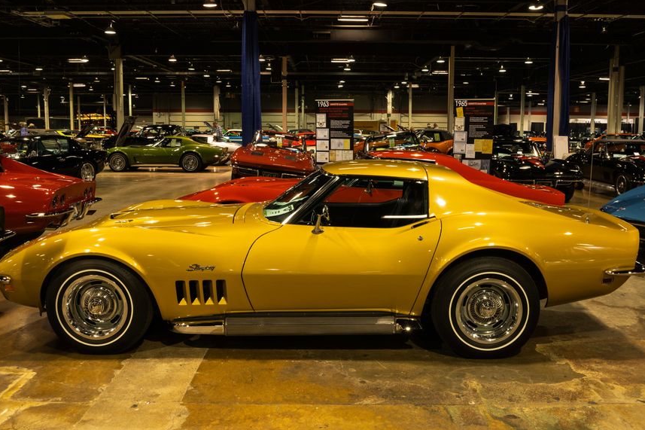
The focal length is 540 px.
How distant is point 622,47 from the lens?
25039mm

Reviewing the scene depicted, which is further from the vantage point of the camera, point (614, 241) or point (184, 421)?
point (614, 241)

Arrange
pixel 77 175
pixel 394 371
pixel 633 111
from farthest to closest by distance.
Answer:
pixel 633 111 → pixel 77 175 → pixel 394 371

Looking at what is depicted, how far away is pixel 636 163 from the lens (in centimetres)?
1294

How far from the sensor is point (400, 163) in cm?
419

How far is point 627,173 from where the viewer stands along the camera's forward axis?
13182mm

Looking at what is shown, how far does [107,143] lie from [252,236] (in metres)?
20.7

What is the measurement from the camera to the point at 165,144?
20112mm

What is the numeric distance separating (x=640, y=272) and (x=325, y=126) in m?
8.63

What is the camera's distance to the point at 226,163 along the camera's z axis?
79.1 ft

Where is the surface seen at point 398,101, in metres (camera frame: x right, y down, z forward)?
(7.71, -11.53, 54.61)

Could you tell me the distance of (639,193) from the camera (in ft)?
24.1

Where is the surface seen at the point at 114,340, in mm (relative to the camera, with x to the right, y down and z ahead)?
(-1433, 867, 3750)

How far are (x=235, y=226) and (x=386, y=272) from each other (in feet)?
3.62

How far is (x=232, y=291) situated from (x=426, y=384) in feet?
4.58

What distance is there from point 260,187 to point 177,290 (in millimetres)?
3419

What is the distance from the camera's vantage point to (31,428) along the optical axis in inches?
113

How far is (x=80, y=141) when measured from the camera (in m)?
16.8

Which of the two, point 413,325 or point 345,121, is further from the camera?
point 345,121

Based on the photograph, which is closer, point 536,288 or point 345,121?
point 536,288

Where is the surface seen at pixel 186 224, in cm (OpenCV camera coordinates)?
(-98, 6, 391)

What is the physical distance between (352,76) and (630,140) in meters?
26.0

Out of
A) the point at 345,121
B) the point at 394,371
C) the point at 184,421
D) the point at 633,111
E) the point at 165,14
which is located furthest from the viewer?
the point at 633,111
